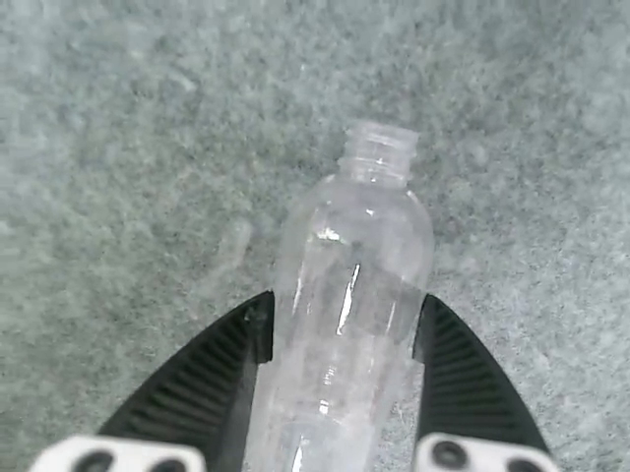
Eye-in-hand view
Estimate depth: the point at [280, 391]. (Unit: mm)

Relative to the camera, the point at [280, 391] sits at a depth of 150 mm.

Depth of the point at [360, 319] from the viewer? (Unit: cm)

The camera is separated from the point at [360, 319] by 14.5 cm.

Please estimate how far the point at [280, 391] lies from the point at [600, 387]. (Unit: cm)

The vector from the point at [280, 391] to the point at [600, 387] has a length of 13.5 cm.

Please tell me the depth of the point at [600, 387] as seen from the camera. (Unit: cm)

The estimated depth of the point at [600, 387] from the camera is 18.5 cm.

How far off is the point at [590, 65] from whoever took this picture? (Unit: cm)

From the viewpoint of this photo, the point at [590, 65] is 14.2 cm away.

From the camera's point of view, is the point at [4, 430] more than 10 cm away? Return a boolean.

True

